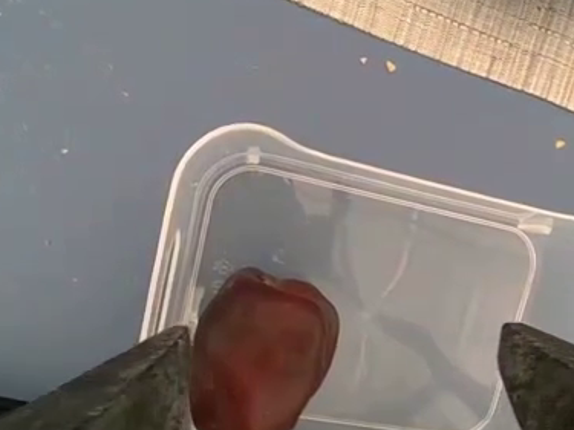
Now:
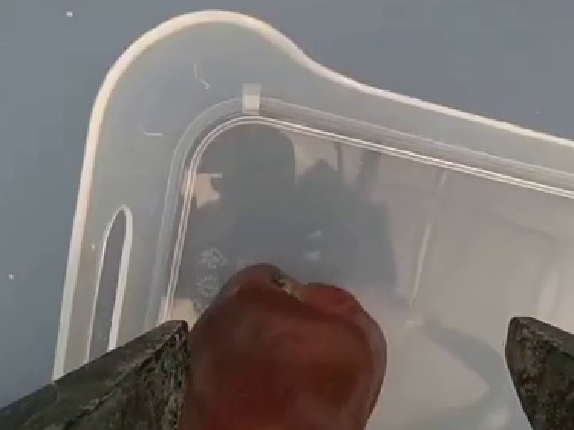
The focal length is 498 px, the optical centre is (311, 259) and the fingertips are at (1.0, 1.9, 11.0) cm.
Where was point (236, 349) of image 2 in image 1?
[233, 322]
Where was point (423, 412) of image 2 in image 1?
[375, 382]
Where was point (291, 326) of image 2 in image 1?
[269, 306]
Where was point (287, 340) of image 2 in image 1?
[267, 315]
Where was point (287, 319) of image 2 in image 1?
[266, 301]
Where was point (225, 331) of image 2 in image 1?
[225, 310]
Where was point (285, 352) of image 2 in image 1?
[266, 323]
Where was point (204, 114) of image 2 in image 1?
[220, 164]
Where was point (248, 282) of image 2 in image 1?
[240, 278]
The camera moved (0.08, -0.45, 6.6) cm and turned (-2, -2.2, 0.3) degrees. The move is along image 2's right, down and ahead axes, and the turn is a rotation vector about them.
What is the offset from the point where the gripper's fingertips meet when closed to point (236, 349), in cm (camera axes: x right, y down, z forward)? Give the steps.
Same point in image 1: (233, 322)
Lens distortion: small
Without the rotation = (233, 322) rotated by (2, 2.2, -0.3) degrees = (253, 304)
Shift in y = 304 − 349 = -45 px
Pixels from centre = 304 − 259 = 45 px
Depth = (focal length × move down − pixels from centre × move ahead) / shift = (498 × (-0.45) − 45 × 6.6) / (-45) = (-224.1 − 297) / (-45) = -521.1 / (-45) = 11.6 cm
Right of the camera = (x − centre x) × depth / focal length = (236 − 311) × 11.6 / 498 = -1.7 cm
Down from the camera = (y − centre y) × depth / focal length = (349 − 259) × 11.6 / 498 = 2.1 cm
From the fingertips = (right, down, depth) − fingertips = (-1.7, 2.1, 11.6) − (1.0, 1.9, 11.0) = (-2.7, 0.2, 0.6) cm
Is that point where the fingertips would close? maybe
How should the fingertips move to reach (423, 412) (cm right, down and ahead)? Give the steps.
Same point in image 1: (375, 382)
Lens distortion: small
Without the rotation = (375, 382) rotated by (2, 2.2, -0.3) degrees = (395, 364)
Shift in y = 364 − 412 = -48 px
Pixels from centre = 364 − 259 = 105 px
Depth = (focal length × move down − pixels from centre × move ahead) / shift = (498 × (-0.45) − 105 × 6.6) / (-48) = (-224.1 − 693) / (-48) = -917.1 / (-48) = 19.1 cm
Right of the camera = (x − centre x) × depth / focal length = (423 − 311) × 19.1 / 498 = 4.3 cm
Down from the camera = (y − centre y) × depth / focal length = (412 − 259) × 19.1 / 498 = 5.9 cm
From the fingertips = (right, down, depth) − fingertips = (4.3, 5.9, 19.1) − (1.0, 1.9, 11.0) = (3.3, 4.0, 8.1) cm
Is that point where the fingertips would close? no
